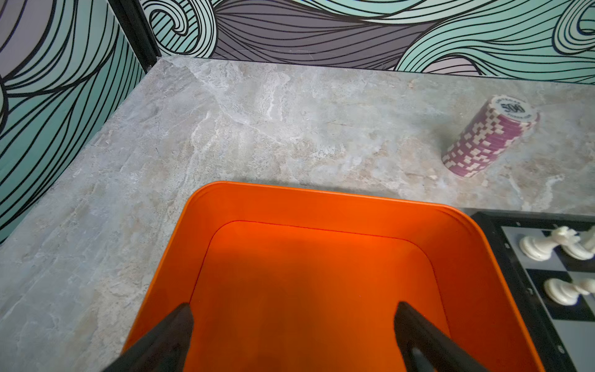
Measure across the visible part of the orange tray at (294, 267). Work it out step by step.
Physical size: about 18.4 cm
Edges: (154, 276), (503, 277)
Size in the image = sqrt((503 - 154)^2 + (277 - 276)^2) = 349 px
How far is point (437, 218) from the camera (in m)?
0.143
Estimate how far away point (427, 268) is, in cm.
16.8
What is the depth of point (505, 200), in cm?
21.2
